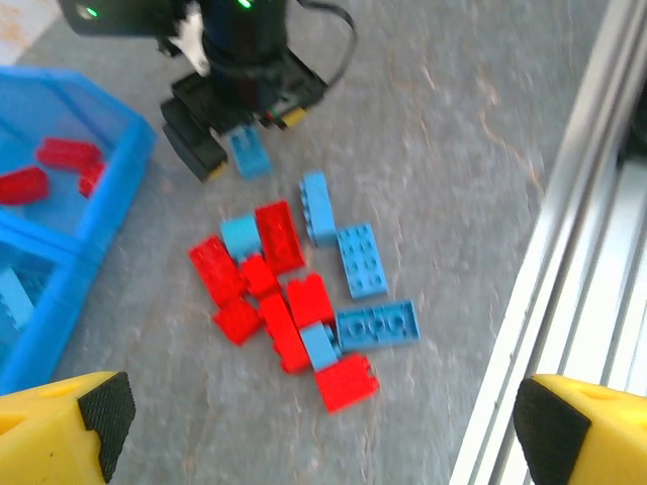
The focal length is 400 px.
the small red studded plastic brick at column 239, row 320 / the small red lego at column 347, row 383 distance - 4.2 in
